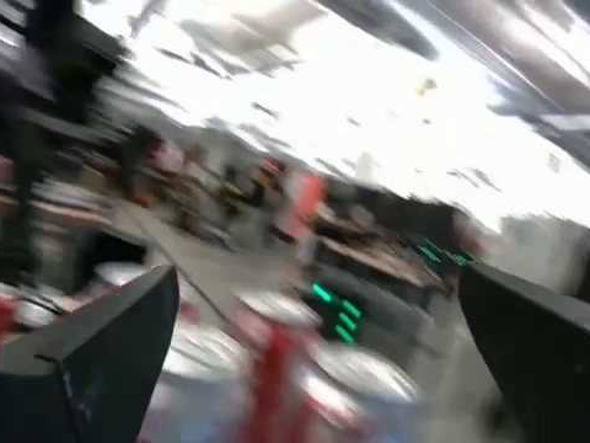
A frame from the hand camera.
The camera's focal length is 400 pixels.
Q1. Say which is nearer to the lens: pixel (x=374, y=346) or pixel (x=432, y=69).
A1. Measured from the camera, the closer of pixel (x=374, y=346) and pixel (x=432, y=69) is pixel (x=374, y=346).

Q2. Say which is nearer to the lens: pixel (x=585, y=142) or pixel (x=390, y=291).
A2. Measured from the camera, the closer of pixel (x=585, y=142) and pixel (x=390, y=291) is pixel (x=390, y=291).

Q3. At what distance from the camera does pixel (x=273, y=84) appear? Roughly is fine.
A3. The distance between the lens and pixel (x=273, y=84) is 17 feet.

